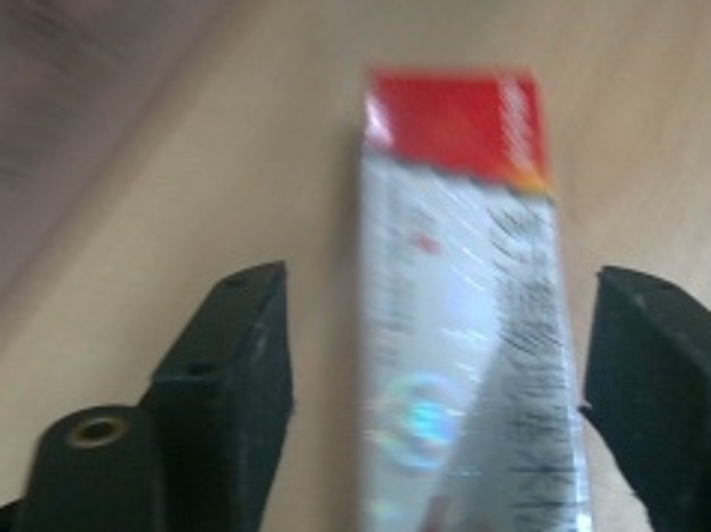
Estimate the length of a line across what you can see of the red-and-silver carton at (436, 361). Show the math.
Real span ≈ 3.7 cm
Edges: (362, 361), (572, 361)
Span in pixels = 572 - 362 = 210 px
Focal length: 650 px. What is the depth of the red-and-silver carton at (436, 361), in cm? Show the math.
Depth = focal length * real span / span in pixels = 650 * 3.7 / 210 = 11.5 cm
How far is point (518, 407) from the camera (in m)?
0.116
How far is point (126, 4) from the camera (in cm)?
14.1
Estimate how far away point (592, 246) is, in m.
0.158
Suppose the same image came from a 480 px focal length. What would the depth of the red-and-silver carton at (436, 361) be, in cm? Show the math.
Depth = focal length * real span / span in pixels = 480 * 3.7 / 210 = 8.5 cm
